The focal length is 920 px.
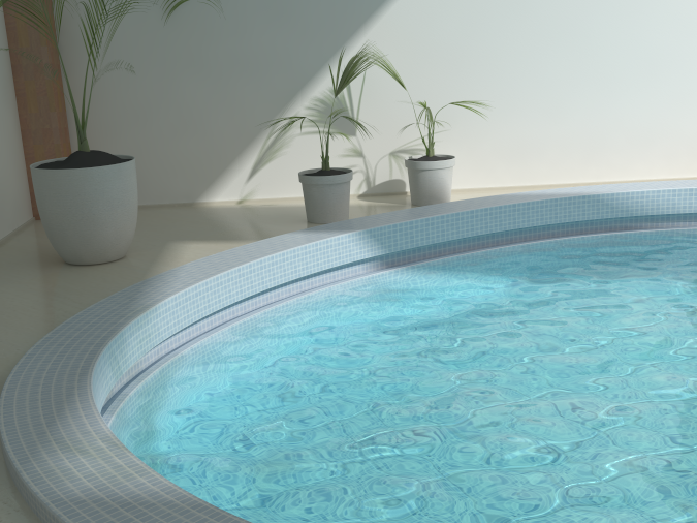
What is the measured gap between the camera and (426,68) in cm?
770

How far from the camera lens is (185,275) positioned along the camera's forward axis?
17.3 feet

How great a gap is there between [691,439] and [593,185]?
4.10m

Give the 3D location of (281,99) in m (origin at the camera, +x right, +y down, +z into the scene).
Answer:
(-0.56, -1.35, 7.71)

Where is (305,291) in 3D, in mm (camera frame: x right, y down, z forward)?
(-285, 201, 6025)

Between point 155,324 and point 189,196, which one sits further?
point 189,196

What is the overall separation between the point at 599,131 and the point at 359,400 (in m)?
4.56

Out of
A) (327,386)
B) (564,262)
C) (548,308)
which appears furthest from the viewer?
(564,262)

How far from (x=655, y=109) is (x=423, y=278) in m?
3.00

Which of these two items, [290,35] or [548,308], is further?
[290,35]

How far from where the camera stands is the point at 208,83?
25.1 ft

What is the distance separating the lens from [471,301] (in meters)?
5.69

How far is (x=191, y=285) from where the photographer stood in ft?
16.6

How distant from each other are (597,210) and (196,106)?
3372 millimetres

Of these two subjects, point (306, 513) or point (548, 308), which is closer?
point (306, 513)

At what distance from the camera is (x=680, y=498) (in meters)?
3.24

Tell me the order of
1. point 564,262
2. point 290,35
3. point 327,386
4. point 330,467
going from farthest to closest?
1. point 290,35
2. point 564,262
3. point 327,386
4. point 330,467

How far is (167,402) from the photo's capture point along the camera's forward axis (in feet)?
14.2

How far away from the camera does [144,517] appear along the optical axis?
262 cm

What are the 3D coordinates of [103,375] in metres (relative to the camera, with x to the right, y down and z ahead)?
(-1.08, 0.50, 4.03)

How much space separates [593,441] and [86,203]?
3492mm

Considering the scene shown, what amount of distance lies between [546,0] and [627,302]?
316 centimetres

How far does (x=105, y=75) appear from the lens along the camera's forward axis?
25.0ft
